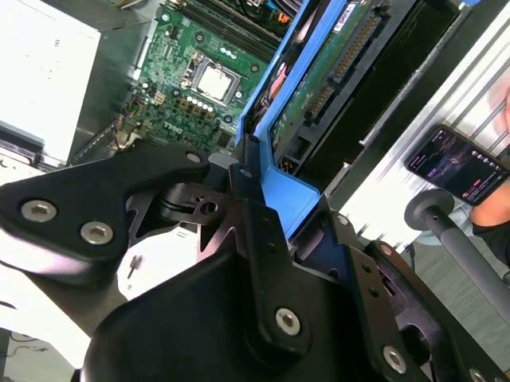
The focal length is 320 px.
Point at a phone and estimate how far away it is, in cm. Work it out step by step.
Position in the image: (445, 159)
Edge pixels: (442, 189), (472, 144)
Apparent size = √((472 - 442)² + (189 - 144)²) = 54 px
Physical size ≈ 7.9 cm
Depth = focal length · physical size / apparent size = 320 · 7.9 / 54 = 46.8 cm
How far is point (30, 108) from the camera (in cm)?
27.4
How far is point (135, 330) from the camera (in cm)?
5.6
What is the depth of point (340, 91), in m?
0.12
